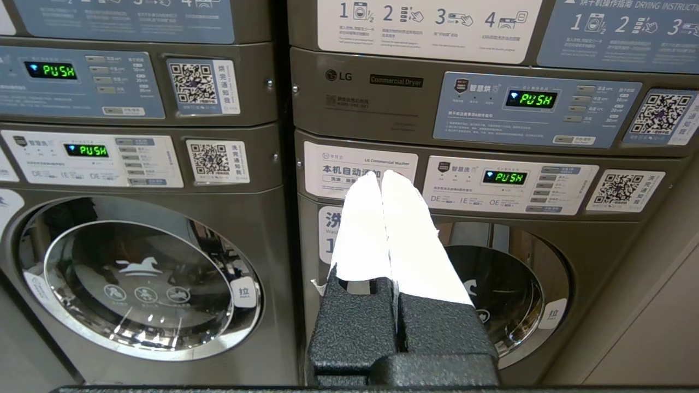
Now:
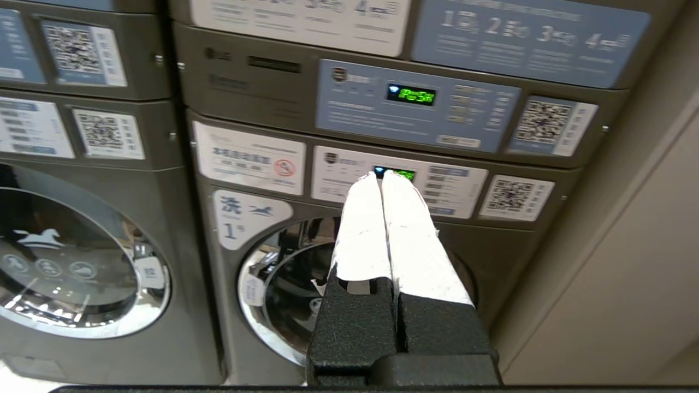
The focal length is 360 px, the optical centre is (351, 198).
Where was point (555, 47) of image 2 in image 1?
[683, 39]
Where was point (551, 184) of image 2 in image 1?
[662, 174]
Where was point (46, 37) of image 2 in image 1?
[171, 74]
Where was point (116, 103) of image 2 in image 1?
[227, 130]
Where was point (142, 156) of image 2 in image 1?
[248, 179]
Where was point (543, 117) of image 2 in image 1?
[661, 108]
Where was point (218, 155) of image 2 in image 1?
[328, 172]
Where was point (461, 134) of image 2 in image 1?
[576, 132]
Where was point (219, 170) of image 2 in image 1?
[328, 187]
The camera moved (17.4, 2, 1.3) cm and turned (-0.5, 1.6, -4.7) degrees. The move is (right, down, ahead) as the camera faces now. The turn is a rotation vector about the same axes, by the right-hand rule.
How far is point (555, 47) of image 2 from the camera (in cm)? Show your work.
In image 1: (683, 39)
Lens distortion: small
Without the rotation = (683, 39) rotated by (0.5, -1.6, 4.7) degrees = (678, 66)
Parallax in x = 678 - 555 = 123 px
Pixels from centre = 678 - 351 = 327 px
Depth = (focal length * move right - pixels from centre * move ahead) / parallax = (360 * 17.4 - 327 * 1.3) / 123 = (6264 - 425.1) / 123 = 5838.9 / 123 = 47.5 cm
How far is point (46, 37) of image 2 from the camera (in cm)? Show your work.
In image 1: (171, 74)
Lens distortion: small
Without the rotation = (171, 74) rotated by (0.5, -1.6, 4.7) degrees = (169, 54)
Parallax in x = 169 - 46 = 123 px
Pixels from centre = 169 - 351 = -182 px
Depth = (focal length * move right - pixels from centre * move ahead) / parallax = (360 * 17.4 - (-182) * 1.3) / 123 = (6264 - (-236.6)) / 123 = 6500.6 / 123 = 52.9 cm
